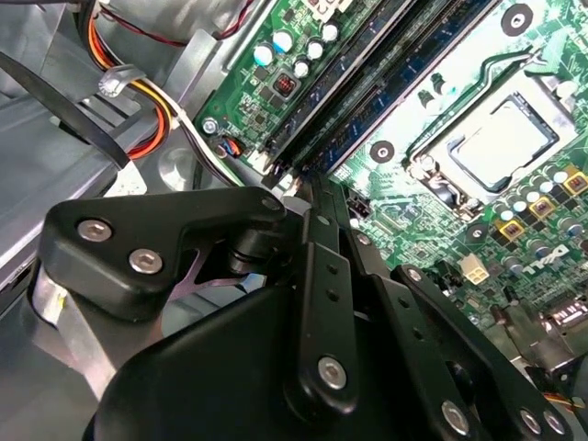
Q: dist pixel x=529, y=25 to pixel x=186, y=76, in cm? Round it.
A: 15 cm
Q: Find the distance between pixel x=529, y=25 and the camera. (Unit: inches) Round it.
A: 6 in
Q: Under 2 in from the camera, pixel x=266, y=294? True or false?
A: false
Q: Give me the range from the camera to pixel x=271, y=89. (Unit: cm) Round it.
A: 16 cm
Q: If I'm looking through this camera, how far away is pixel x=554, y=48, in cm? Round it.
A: 15 cm
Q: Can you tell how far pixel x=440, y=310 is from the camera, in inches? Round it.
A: 4 in
